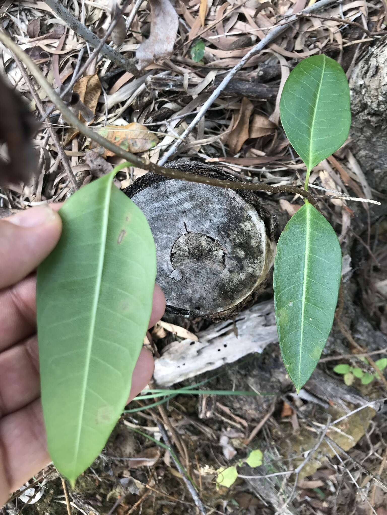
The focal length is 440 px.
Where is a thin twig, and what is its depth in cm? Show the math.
Location: (49, 127)
Edge pixels: (13, 52), (77, 188)
Size in the image = √((77 − 13)² + (188 − 52)²) = 150 px
Real size ≈ 10.5 cm
Distance from the camera = focal length × real size / size in the image = 440 × 10.5 / 150 = 30.8 cm
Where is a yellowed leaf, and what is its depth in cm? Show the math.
Location: (85, 97)
Edge pixels: (66, 144), (95, 73)
Size in the image = √((95 − 66)² + (144 − 73)²) = 77 px
Real size ≈ 6.3 cm
Distance from the camera = focal length × real size / size in the image = 440 × 6.3 / 77 = 36.0 cm
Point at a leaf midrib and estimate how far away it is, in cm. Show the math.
Location: (93, 315)
Edge pixels: (72, 474), (110, 177)
Size in the image = √((110 − 72)² + (474 − 177)²) = 299 px
Real size ≈ 13.6 cm
Distance from the camera = focal length × real size / size in the image = 440 × 13.6 / 299 = 20.0 cm
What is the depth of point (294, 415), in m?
0.426
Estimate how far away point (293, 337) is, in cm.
24.4
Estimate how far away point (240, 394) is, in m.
0.408
